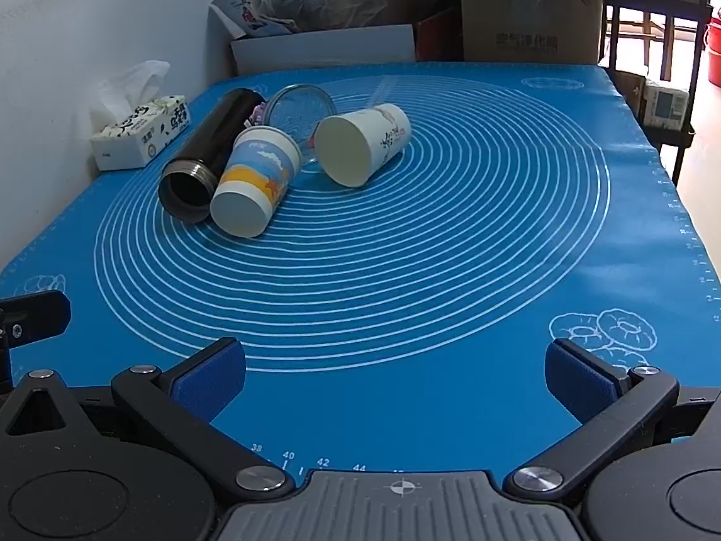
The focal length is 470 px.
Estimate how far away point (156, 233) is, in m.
0.413
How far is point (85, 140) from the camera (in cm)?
52.7
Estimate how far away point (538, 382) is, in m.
0.253
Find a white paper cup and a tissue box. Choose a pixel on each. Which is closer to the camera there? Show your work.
White paper cup: at (353, 145), depth ~ 41.9 cm
Tissue box: at (126, 145), depth ~ 52.0 cm
Comparison: 41.9 < 52.0
Closer: white paper cup
